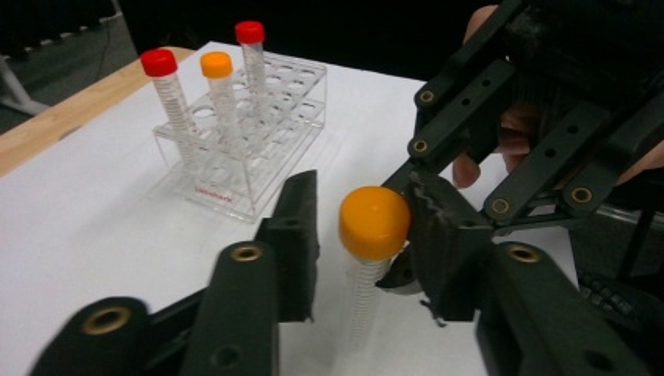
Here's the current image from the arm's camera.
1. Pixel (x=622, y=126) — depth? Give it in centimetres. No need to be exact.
10 cm
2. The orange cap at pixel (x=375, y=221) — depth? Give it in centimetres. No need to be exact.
10 cm
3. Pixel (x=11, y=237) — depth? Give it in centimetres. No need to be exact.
27 cm
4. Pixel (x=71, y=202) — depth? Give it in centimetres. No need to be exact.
30 cm
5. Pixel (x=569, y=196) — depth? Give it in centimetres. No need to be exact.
10 cm
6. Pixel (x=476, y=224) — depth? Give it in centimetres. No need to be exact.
7 cm
